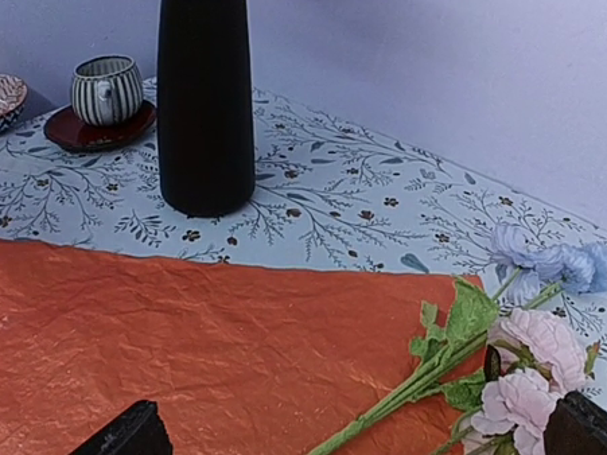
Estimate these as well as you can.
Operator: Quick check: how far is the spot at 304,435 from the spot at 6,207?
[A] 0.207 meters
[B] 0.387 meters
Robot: B
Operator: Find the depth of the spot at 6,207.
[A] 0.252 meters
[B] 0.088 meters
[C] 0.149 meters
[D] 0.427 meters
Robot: D
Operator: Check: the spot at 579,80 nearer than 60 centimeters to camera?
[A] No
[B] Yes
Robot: B
